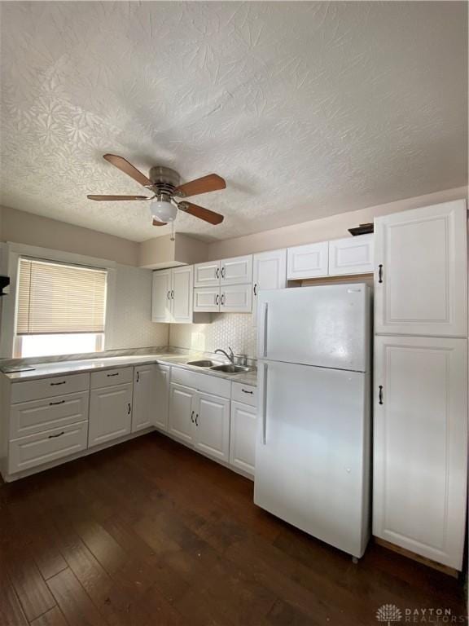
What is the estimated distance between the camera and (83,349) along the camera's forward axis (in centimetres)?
325

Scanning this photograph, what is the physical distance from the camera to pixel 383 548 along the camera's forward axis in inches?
67.4

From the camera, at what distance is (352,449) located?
1.61 meters

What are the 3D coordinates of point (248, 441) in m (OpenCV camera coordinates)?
(0.13, 1.18, 2.34)

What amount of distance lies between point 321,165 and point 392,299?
1032 mm

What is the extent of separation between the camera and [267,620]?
1.25 metres

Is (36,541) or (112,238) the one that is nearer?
(36,541)

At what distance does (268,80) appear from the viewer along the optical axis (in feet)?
3.75

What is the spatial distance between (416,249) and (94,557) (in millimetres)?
2746

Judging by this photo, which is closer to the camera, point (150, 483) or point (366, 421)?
point (366, 421)

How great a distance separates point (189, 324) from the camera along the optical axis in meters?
3.88

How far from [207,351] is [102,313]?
4.93 ft

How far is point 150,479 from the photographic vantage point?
233 cm

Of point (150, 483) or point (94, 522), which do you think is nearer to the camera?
point (94, 522)

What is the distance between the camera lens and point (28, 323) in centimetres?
278

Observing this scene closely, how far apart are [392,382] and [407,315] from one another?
439 mm

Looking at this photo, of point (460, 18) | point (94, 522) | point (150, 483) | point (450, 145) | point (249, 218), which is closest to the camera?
point (460, 18)

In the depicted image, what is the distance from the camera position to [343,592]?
4.59ft

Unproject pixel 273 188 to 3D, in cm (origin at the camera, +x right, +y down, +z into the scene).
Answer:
(33, -102, 209)

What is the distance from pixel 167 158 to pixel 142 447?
2.92 m

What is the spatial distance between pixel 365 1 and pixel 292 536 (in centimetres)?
277

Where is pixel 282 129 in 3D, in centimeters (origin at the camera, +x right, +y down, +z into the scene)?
(27, -104, 144)

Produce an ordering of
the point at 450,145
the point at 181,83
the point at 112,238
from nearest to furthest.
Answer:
the point at 181,83 < the point at 450,145 < the point at 112,238
